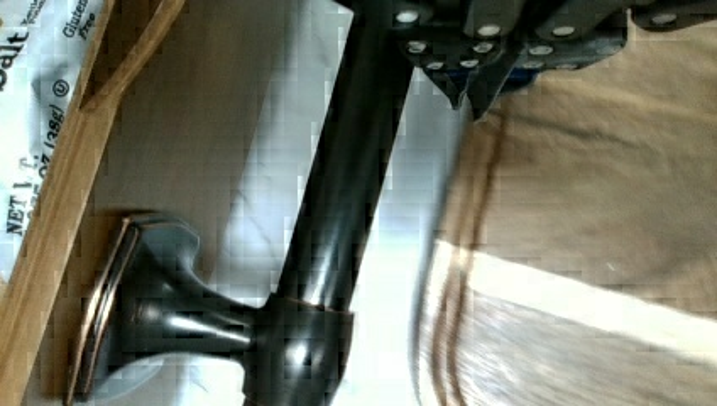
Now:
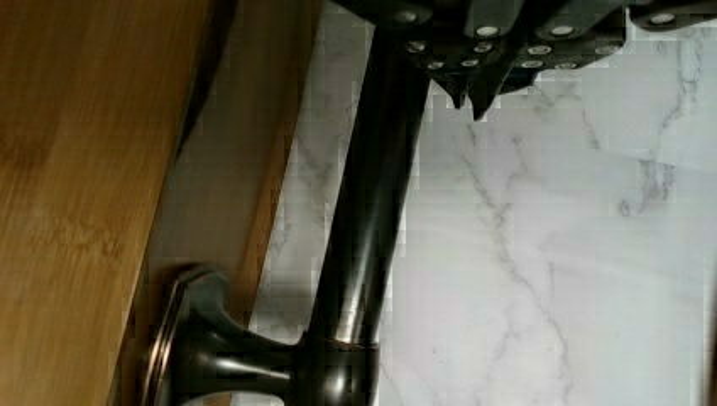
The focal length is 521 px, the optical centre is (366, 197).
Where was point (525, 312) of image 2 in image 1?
[236, 229]
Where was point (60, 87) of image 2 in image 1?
out of view
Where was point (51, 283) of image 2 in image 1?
out of view
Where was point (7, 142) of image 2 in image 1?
out of view
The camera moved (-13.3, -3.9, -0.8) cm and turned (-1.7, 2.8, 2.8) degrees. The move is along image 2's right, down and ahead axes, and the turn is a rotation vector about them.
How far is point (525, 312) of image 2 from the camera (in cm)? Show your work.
In image 1: (236, 229)
Lens distortion: small
With the camera's turn undone = (236, 229) rotated by (1.7, -2.8, -2.8) degrees = (210, 221)
Disparity in x = 210 - 525 = -315 px
Pixels from centre = 210 - 366 = -156 px
Depth = (focal length * move right - pixels from centre * move ahead) / disparity = (521 * (-13.3) - (-156) * (-0.8)) / (-315) = (-6929.3 - 124.8) / (-315) = -7054.1 / (-315) = 22.4 cm
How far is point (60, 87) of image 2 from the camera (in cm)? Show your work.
In image 1: out of view, so can't triangulate
Depth by eye ~ 11.6 cm
